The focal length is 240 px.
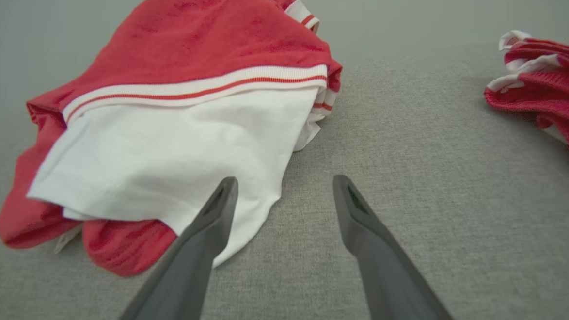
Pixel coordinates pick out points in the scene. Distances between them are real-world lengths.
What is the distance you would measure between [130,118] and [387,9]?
0.52 m

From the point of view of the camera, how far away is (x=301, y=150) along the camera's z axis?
174 millimetres

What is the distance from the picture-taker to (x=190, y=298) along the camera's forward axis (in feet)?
0.21

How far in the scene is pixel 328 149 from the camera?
17.3cm

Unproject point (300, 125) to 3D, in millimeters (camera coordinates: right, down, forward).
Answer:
(9, -19, 135)

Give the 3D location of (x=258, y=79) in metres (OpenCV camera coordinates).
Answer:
(-0.015, -0.047, 0.138)

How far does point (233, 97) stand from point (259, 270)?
96mm

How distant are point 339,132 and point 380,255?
12.6 centimetres

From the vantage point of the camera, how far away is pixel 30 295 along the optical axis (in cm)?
12.2

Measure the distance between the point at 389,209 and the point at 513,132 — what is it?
0.12 metres

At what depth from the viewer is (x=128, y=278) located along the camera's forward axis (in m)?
0.12

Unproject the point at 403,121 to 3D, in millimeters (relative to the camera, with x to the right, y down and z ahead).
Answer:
(91, -29, 186)

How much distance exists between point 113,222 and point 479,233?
0.19 meters

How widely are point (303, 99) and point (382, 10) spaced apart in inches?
18.30

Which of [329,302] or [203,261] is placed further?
[329,302]

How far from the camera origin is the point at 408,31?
48.3 centimetres

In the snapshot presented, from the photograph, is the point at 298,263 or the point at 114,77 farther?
the point at 114,77

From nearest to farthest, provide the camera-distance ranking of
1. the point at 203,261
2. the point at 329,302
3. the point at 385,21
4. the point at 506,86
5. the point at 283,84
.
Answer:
the point at 203,261 < the point at 329,302 < the point at 283,84 < the point at 506,86 < the point at 385,21

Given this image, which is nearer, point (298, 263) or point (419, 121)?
point (298, 263)

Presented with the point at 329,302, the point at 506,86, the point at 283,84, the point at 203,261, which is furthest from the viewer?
the point at 506,86

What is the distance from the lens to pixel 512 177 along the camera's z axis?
0.14m

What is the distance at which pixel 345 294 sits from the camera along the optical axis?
0.359 ft

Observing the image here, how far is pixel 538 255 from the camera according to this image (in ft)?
0.36
